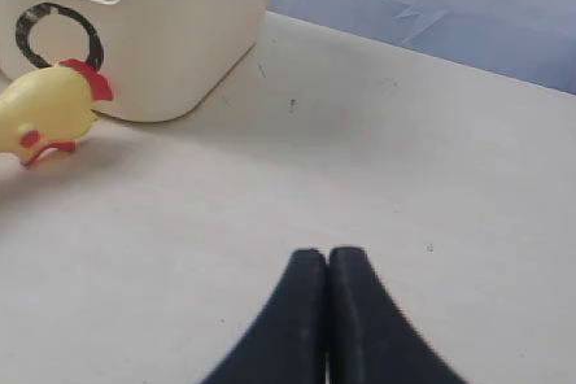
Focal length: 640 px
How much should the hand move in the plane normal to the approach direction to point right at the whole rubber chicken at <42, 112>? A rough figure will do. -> You'd move 17 cm left and 5 cm down.
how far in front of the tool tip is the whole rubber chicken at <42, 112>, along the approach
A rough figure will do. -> About 26 cm along the axis.
